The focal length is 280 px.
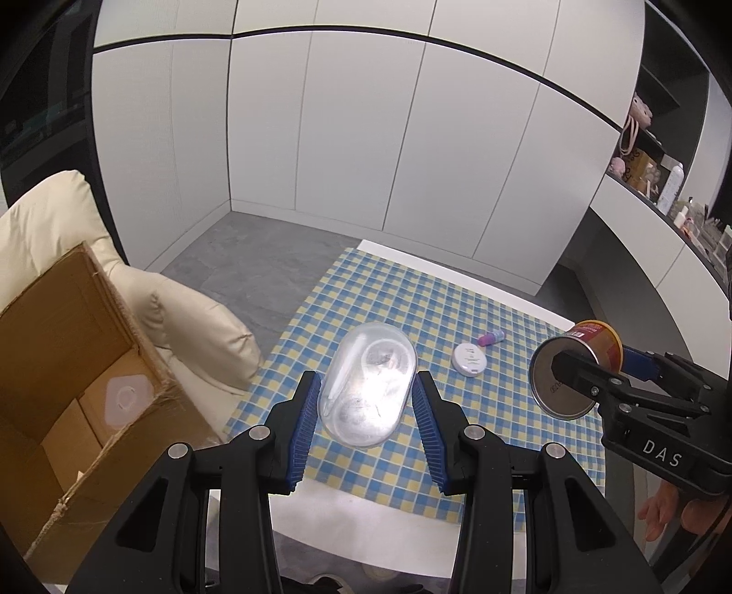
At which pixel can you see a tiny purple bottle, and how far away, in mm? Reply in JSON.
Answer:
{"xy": [491, 338], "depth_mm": 442}

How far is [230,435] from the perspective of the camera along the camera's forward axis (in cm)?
28.7

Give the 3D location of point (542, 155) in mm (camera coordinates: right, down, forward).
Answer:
(751, -645, 873)

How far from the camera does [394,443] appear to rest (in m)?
0.315

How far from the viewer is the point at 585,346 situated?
0.123 meters

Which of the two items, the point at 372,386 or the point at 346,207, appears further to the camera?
the point at 346,207

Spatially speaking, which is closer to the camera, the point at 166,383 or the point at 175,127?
the point at 166,383

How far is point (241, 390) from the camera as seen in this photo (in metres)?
0.369

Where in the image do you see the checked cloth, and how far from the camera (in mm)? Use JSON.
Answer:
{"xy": [411, 292], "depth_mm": 507}

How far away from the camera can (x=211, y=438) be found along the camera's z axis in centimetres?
22.6

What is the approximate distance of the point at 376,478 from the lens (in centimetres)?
28.1

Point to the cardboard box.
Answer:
(68, 365)

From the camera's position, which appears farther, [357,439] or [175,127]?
[175,127]

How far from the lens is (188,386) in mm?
355

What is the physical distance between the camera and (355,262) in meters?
0.544

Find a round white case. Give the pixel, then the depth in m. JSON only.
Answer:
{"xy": [468, 359], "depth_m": 0.402}

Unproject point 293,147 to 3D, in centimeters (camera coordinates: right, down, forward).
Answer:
(-33.6, -76.6, 114.3)

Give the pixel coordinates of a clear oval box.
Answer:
[368,386]

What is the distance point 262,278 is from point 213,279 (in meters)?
0.224

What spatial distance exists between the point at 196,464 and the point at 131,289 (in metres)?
0.414

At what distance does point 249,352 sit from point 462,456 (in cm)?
32.4

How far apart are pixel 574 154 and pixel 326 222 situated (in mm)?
1262
